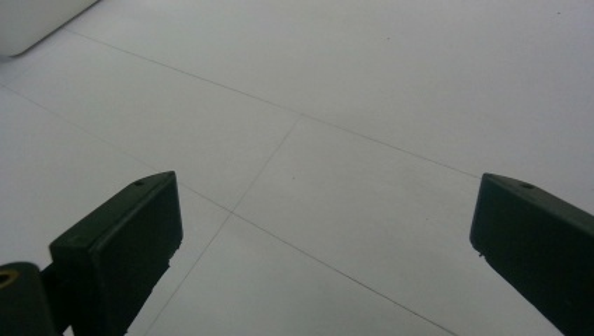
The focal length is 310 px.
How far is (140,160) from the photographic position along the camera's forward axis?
23.7 cm

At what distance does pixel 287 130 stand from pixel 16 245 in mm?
209

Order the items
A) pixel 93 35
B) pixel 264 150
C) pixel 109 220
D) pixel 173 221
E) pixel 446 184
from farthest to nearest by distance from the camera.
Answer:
pixel 93 35
pixel 264 150
pixel 446 184
pixel 173 221
pixel 109 220

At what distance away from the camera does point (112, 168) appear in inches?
9.31

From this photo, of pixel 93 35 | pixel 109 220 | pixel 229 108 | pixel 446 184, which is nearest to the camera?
pixel 109 220

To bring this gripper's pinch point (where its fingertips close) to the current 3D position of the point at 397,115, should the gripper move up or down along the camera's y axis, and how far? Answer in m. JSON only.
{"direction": "up", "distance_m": 0.045}

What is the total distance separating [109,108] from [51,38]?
0.542 ft

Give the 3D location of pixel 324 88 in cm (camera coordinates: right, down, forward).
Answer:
(2.3, -6.4, 24.9)

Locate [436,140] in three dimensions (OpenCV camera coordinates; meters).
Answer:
(0.096, -0.019, 0.209)

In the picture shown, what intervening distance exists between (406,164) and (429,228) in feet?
0.15

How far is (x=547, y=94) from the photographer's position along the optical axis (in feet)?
0.71

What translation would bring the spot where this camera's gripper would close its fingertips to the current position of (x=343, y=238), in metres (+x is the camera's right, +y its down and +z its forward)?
(0.020, 0.036, 0.071)

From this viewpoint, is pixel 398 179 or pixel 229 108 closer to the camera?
pixel 398 179

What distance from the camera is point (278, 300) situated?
171 millimetres

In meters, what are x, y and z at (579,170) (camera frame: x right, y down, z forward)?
(0.172, 0.002, 0.184)

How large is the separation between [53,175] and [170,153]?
0.319 feet

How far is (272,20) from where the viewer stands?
30.8 cm

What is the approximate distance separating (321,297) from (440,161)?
116 millimetres

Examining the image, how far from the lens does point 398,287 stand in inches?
6.51

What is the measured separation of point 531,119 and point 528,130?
11mm

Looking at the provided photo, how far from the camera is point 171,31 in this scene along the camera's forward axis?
0.32 meters

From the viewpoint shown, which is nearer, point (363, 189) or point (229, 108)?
point (363, 189)

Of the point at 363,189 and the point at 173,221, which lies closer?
the point at 173,221

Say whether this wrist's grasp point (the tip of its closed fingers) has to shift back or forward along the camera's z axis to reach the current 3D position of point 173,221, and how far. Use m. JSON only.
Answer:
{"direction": "back", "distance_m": 0.025}

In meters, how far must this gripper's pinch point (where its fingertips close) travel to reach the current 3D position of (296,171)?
0.10

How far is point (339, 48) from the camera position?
27.2 cm

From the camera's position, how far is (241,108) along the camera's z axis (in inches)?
9.86
